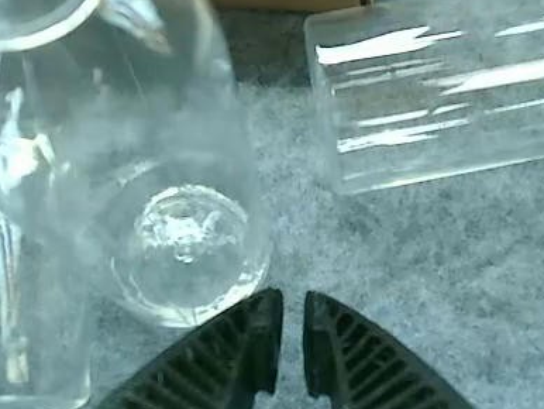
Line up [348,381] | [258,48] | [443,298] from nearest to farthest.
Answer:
[348,381], [443,298], [258,48]

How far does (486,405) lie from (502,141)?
6.5cm

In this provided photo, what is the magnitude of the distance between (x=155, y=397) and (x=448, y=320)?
7.8 cm

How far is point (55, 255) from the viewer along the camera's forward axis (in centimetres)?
16.8

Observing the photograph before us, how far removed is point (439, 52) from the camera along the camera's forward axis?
0.558ft

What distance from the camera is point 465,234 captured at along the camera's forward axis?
0.155m

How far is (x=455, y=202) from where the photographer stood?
0.157 meters

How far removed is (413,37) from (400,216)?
0.170 ft

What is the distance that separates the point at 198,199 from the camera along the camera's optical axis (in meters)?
0.167

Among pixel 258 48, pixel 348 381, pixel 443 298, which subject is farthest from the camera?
pixel 258 48

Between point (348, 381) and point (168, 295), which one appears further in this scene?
point (168, 295)

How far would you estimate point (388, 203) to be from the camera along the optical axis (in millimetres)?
160

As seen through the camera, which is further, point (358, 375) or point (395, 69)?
point (395, 69)

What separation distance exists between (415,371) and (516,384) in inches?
2.17

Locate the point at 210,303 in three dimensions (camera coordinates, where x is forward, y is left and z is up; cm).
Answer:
(16.0, 1.5, -2.5)

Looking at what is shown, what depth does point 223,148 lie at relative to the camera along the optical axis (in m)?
0.168

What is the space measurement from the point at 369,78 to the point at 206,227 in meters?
0.060

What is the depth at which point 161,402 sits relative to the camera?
3.84 inches

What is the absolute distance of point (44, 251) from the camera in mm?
169

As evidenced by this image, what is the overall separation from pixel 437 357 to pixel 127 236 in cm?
8.3

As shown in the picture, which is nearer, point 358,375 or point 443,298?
point 358,375

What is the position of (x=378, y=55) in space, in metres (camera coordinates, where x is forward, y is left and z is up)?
(0.172, -0.029, 0.041)

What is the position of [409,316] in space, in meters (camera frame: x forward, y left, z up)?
(0.151, -0.033, -0.027)
